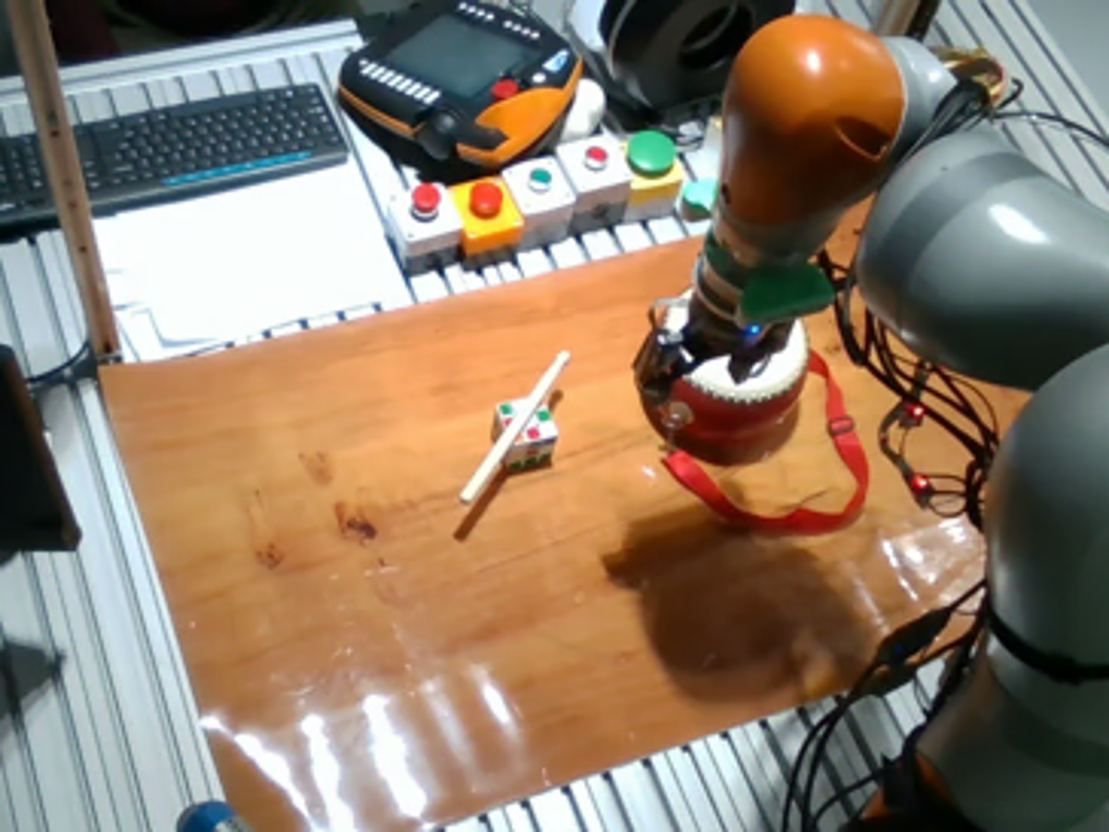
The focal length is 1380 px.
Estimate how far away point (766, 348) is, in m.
1.306
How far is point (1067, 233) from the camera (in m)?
0.816
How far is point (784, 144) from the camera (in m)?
0.969
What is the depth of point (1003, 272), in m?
0.821
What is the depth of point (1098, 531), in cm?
71.0
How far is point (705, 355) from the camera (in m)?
1.252
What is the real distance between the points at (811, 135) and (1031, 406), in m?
0.307
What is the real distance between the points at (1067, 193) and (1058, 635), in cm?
27.2
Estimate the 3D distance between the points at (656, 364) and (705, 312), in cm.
7.0
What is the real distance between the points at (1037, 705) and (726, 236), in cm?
45.4
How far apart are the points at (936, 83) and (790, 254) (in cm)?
16.2
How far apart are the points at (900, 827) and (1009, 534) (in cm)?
28.0
